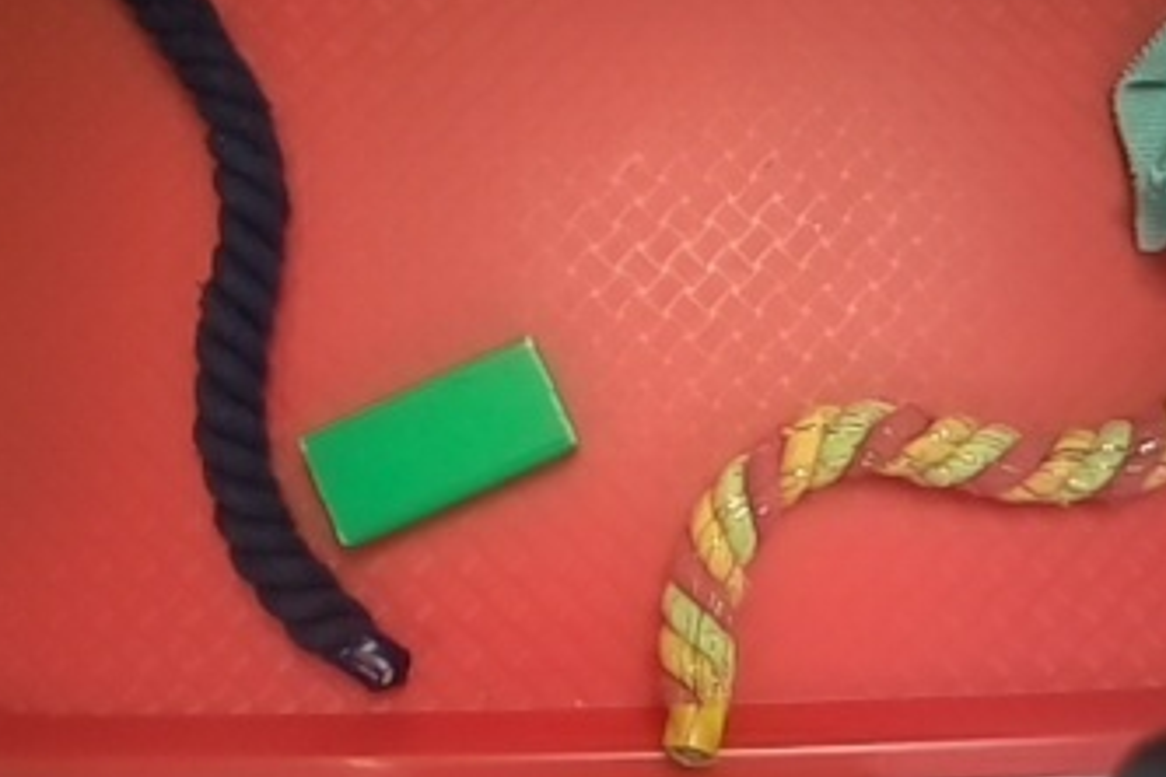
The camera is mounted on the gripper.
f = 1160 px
Q: what length is the green block
A: ~6.1 cm
Q: The green block: how wide?
A: ~2.9 cm
Q: How far does the red plastic tray seen at x=660, y=736 sit from the green block seen at x=439, y=442?
A: ~8.4 cm
Q: Tell me how far into the scene the green block sits, measured from the camera.
A: ~26.9 cm
